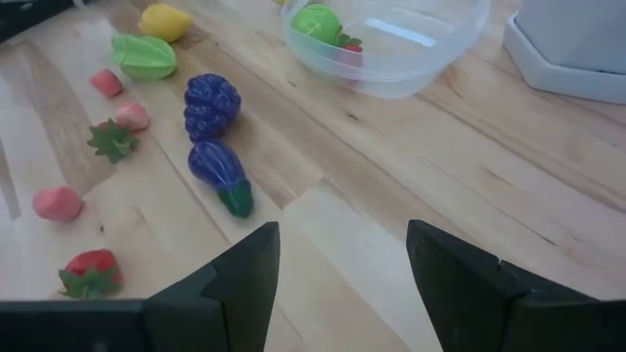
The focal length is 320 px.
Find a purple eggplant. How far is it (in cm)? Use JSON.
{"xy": [213, 162], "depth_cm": 24.5}
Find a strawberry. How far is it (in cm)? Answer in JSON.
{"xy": [90, 277], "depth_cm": 21.4}
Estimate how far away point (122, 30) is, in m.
0.443
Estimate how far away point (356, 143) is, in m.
0.269
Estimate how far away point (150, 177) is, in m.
0.288
